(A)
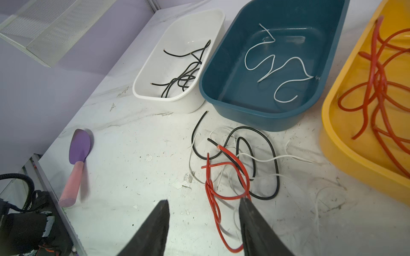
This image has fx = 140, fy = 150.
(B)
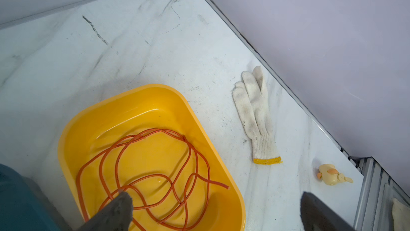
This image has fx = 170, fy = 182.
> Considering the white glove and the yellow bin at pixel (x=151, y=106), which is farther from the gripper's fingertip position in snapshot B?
The white glove
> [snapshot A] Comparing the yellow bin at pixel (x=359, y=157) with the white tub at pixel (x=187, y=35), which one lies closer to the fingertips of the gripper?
The yellow bin
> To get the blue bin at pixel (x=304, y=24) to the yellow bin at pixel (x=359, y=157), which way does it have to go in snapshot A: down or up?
Down
